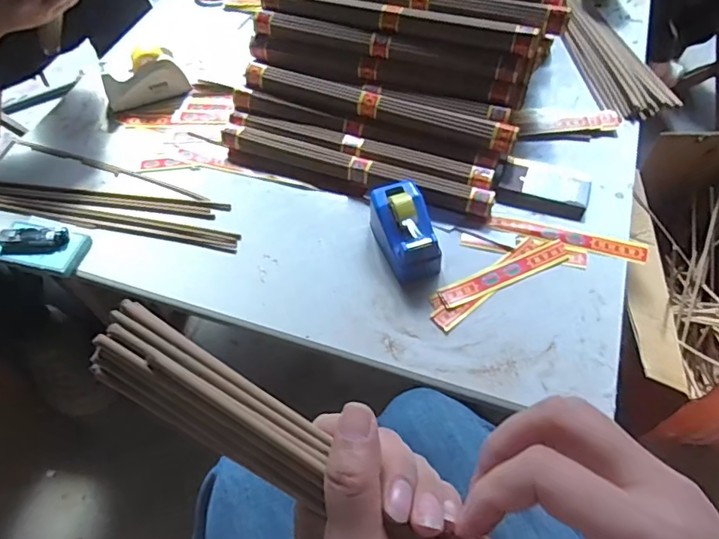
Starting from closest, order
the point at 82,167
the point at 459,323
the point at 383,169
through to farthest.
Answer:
the point at 459,323 → the point at 383,169 → the point at 82,167

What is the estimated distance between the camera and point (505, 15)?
610 millimetres

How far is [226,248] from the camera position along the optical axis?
0.585 metres

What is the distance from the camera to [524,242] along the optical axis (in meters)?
0.562

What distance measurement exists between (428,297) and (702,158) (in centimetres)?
59.9

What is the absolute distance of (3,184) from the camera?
0.660 meters

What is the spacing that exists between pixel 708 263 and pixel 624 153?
348mm

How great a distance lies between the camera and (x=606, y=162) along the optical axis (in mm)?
619

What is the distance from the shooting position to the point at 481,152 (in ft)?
1.978

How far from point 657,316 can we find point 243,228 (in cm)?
57.5

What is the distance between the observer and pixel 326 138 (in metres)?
0.643

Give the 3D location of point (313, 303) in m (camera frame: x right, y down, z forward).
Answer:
(-0.049, 0.037, 0.545)

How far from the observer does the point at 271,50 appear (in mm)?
670

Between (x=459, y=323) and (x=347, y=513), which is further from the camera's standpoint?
(x=459, y=323)

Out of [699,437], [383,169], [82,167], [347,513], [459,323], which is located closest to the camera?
[347,513]

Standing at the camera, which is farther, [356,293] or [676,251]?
[676,251]

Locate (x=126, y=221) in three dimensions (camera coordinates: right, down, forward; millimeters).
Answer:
(-279, -57, 612)

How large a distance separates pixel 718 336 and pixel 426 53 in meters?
0.639

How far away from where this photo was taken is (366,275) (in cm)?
55.8

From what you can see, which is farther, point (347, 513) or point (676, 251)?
point (676, 251)

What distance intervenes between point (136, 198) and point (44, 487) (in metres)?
0.549

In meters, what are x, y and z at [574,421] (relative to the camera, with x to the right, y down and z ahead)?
(0.080, 0.057, 0.190)

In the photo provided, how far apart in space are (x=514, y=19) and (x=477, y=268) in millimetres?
306
